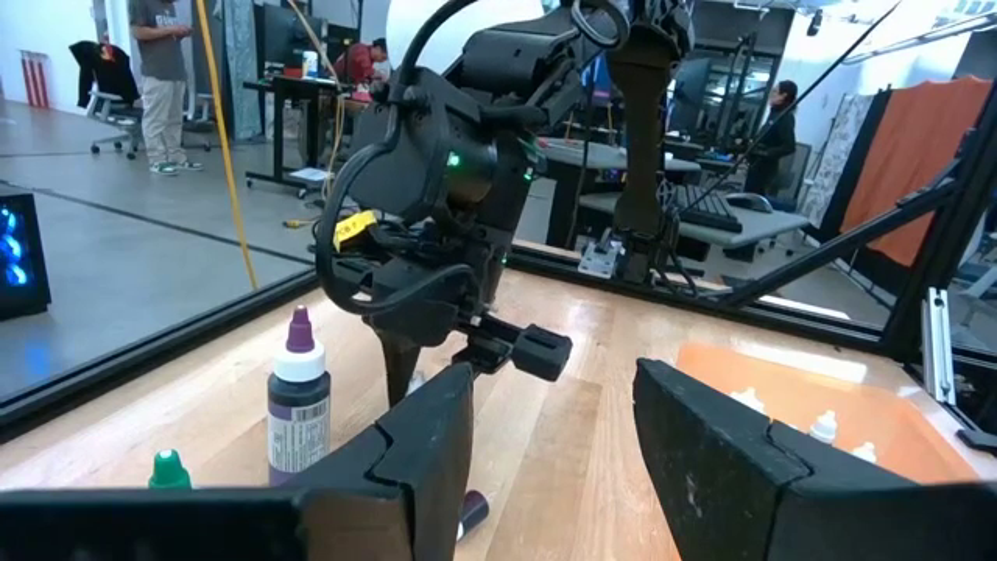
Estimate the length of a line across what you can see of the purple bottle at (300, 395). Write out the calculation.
Real size ~ 3.2 cm
Edge pixels: (268, 395), (329, 395)
Apparent size = 329 - 268 = 61 px
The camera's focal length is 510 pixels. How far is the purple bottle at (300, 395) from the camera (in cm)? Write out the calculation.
Distance from the camera = focal length * real size / apparent size = 510 * 3.2 / 61 = 26.8 cm
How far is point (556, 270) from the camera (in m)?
0.773
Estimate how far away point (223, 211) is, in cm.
378.9
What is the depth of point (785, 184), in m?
3.947
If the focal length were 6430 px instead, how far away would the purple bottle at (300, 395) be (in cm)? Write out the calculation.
Distance from the camera = focal length * real size / apparent size = 6430 * 3.2 / 61 = 337.3 cm
